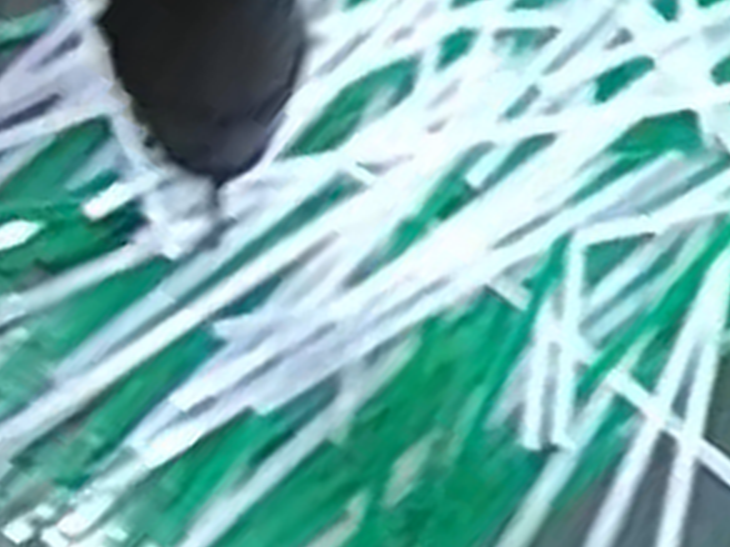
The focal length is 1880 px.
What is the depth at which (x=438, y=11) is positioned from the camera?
0.422m

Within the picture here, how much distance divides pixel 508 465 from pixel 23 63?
14.0cm

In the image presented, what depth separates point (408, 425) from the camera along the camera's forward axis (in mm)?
391

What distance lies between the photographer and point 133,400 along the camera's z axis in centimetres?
39.0

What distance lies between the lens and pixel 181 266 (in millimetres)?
396

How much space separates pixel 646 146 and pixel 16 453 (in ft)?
0.489

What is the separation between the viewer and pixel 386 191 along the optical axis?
40.2 centimetres

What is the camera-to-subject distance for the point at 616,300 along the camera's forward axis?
401 millimetres

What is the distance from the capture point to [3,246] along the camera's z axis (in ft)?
1.333

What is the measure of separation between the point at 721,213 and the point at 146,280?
0.407 ft

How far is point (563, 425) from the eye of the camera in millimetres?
393

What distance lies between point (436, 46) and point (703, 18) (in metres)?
0.059

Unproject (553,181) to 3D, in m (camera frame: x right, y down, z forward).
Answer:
(0.040, -0.020, 0.404)

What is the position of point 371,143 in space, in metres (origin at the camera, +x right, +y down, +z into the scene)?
(0.001, -0.028, 0.407)

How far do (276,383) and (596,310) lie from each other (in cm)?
6.9

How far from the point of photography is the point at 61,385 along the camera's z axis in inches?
15.45

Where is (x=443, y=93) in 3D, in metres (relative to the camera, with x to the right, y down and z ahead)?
(0.017, -0.039, 0.412)

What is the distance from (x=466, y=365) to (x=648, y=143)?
2.51 inches
